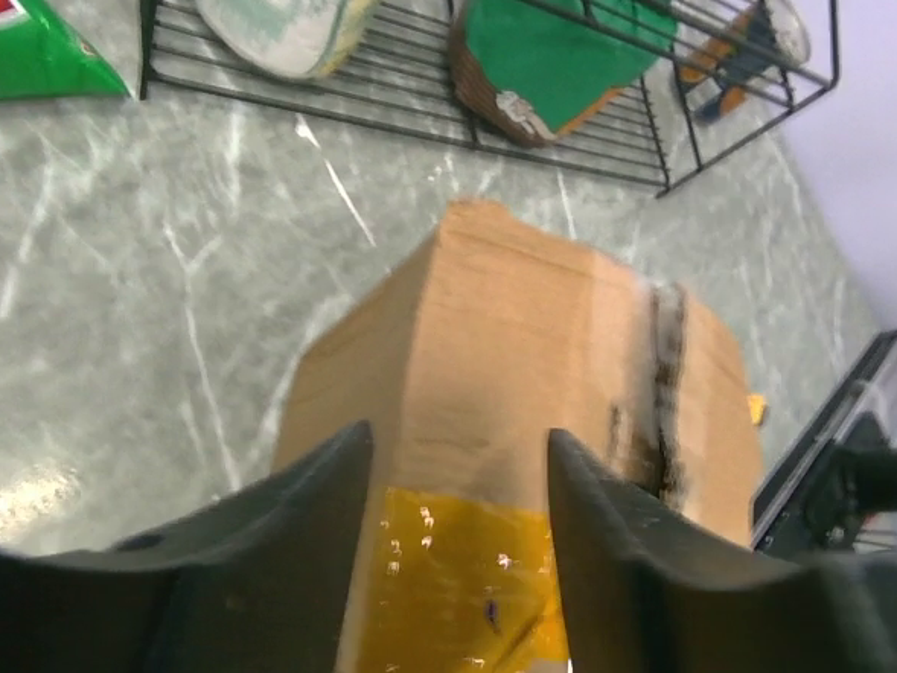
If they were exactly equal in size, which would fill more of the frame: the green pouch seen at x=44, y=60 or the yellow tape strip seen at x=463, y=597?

The yellow tape strip

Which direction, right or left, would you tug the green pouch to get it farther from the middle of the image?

Left

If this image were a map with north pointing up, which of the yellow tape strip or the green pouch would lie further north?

The green pouch

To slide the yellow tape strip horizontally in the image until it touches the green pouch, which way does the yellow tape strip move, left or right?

Left

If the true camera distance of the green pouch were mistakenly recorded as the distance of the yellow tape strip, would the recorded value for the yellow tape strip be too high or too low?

Too high

